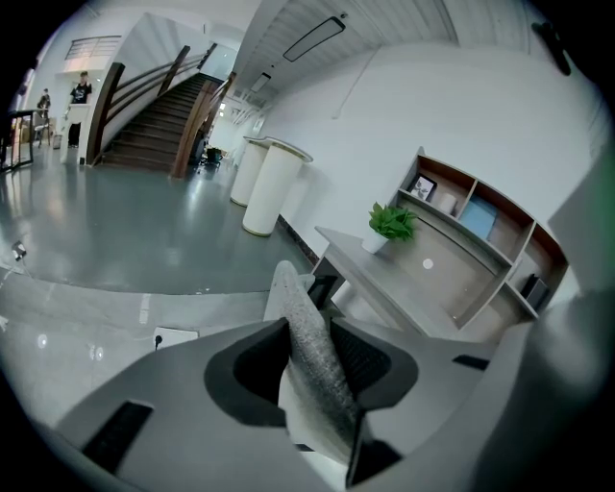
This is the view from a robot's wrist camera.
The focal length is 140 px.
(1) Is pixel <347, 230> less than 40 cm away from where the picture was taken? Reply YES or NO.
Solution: NO
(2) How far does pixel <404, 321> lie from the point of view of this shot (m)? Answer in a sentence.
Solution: Measured from the camera, pixel <404, 321> is 0.327 m away.
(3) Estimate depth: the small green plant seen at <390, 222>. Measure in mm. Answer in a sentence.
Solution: The distance between the lens and the small green plant seen at <390, 222> is 581 mm.
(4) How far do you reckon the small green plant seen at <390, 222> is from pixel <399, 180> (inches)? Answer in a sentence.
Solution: The segment joining the small green plant seen at <390, 222> and pixel <399, 180> has a length of 15.3 in.
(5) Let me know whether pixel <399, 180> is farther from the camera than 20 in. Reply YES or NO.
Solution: YES
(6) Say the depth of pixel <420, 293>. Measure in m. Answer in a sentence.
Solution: The camera sees pixel <420, 293> at a depth of 0.508 m.
